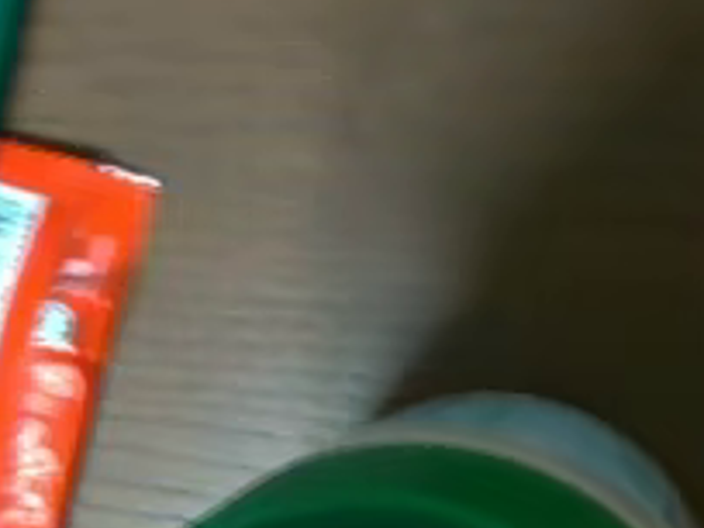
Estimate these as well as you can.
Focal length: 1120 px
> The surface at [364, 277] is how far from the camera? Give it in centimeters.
That's 18.1 centimeters.
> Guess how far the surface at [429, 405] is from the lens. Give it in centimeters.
The depth is 17.5 centimeters.
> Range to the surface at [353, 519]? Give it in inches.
It's 3.6 inches away.
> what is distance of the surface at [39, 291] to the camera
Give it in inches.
7.5 inches or so.
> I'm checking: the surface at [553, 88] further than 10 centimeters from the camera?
yes
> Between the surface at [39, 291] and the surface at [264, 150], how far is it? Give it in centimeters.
They're about 4.5 centimeters apart.
